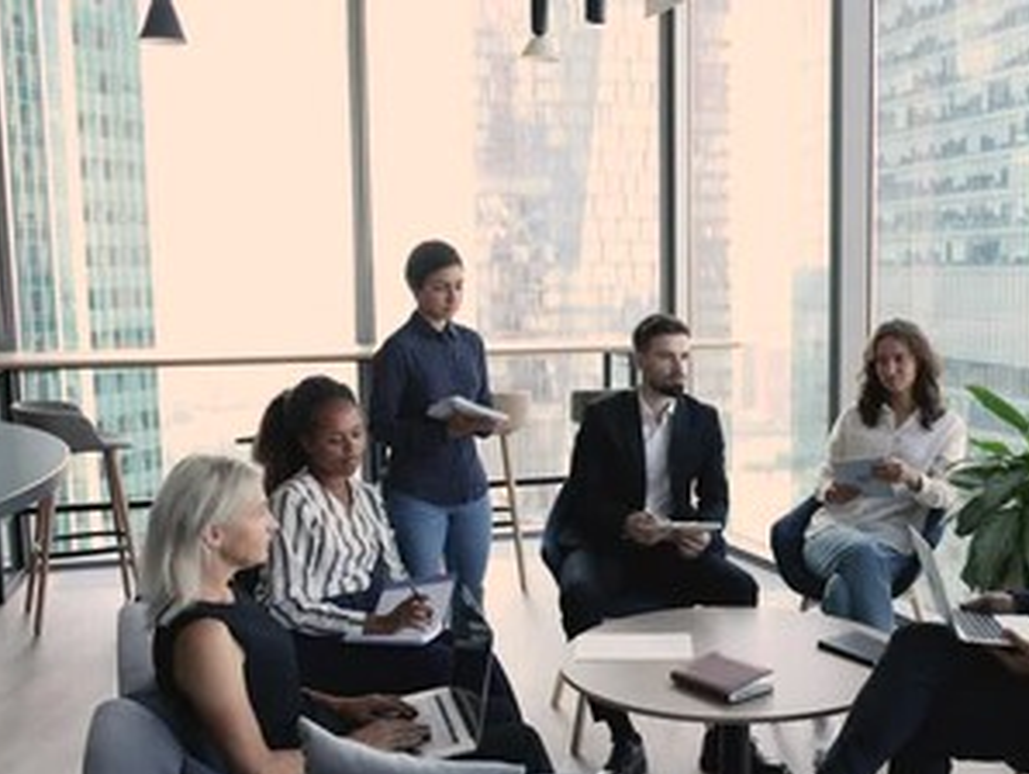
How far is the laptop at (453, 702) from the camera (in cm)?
243.6
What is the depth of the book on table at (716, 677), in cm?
260.4
